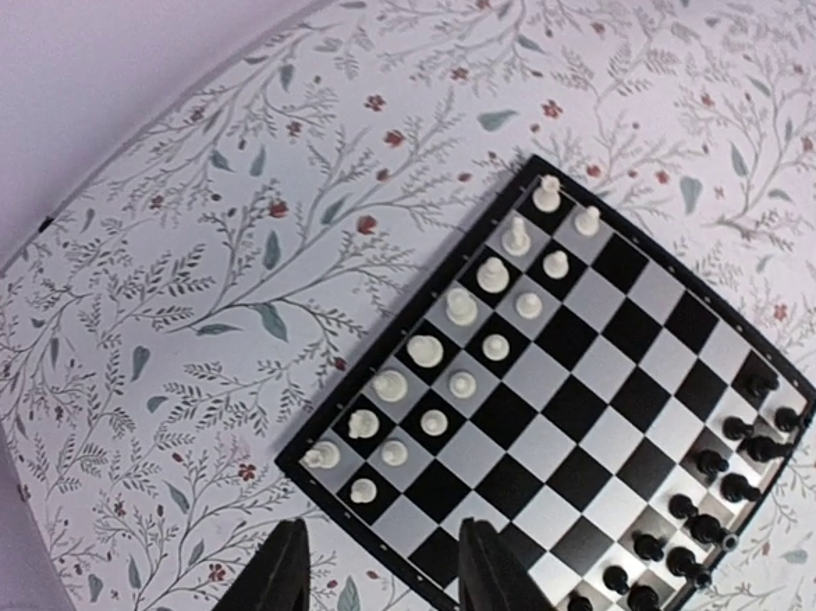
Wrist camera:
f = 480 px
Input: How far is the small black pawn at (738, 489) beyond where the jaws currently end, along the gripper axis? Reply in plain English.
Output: Something like 3.7 in.
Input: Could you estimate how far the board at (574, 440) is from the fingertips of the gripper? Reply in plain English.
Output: About 8.4 in from the board.
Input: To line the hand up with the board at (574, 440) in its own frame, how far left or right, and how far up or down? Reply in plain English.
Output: To line the gripper up with the board at (574, 440) in its own frame, it should move 4.6 in right and 4.2 in down.
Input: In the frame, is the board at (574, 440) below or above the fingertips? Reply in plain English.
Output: The board at (574, 440) appears above the fingertips in the frame.
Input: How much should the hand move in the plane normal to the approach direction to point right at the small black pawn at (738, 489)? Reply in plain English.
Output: Move the gripper 8.9 in right and 4.7 in down.
